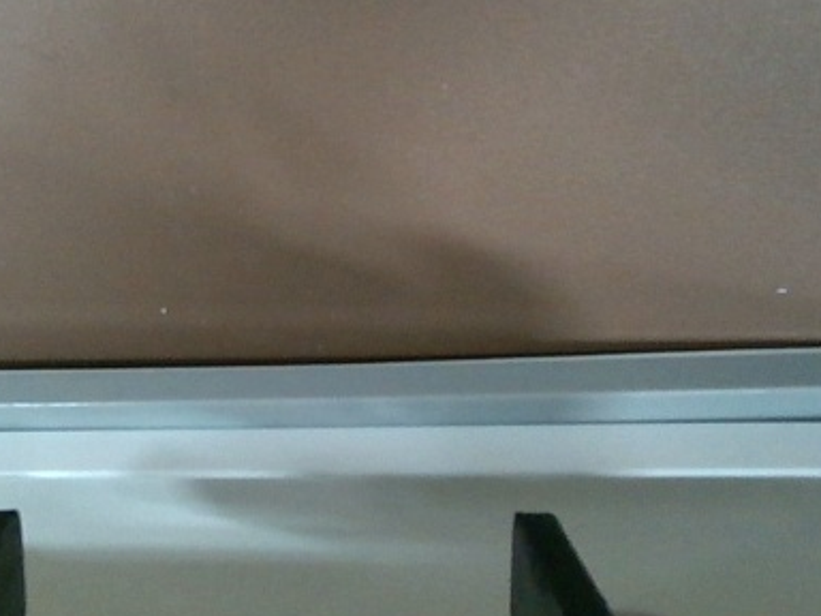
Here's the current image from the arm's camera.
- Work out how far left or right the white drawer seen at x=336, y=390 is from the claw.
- Roughly 1.4 centimeters right for the white drawer seen at x=336, y=390.
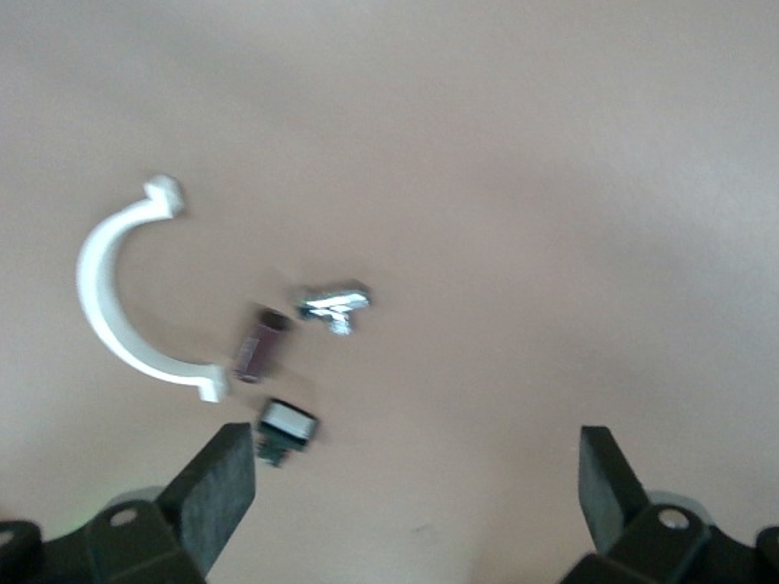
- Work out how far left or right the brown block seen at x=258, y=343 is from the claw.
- Roughly 15.3 centimeters left for the brown block seen at x=258, y=343.
